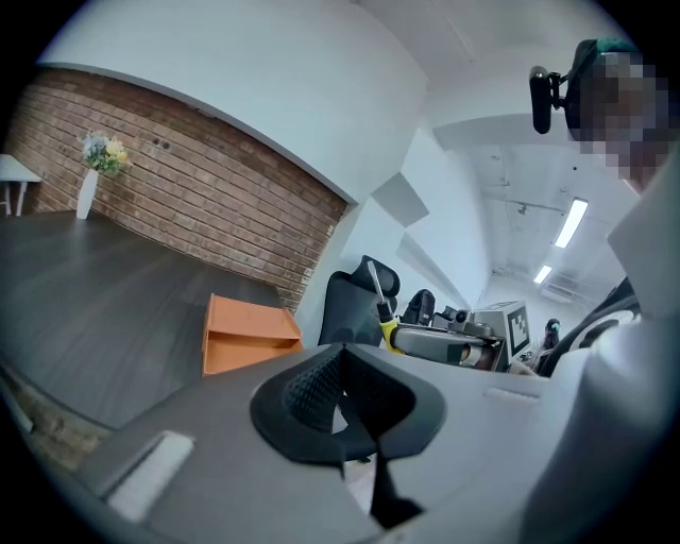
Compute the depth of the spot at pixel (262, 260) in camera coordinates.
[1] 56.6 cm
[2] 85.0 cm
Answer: [2] 85.0 cm
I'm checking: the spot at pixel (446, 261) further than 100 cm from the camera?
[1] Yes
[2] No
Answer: [1] Yes
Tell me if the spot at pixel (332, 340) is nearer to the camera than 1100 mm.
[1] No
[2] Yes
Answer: [2] Yes
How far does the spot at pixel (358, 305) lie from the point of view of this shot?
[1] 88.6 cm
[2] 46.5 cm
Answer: [1] 88.6 cm
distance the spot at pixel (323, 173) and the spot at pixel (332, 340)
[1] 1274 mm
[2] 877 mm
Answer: [2] 877 mm
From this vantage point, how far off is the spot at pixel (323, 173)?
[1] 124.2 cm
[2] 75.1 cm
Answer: [2] 75.1 cm
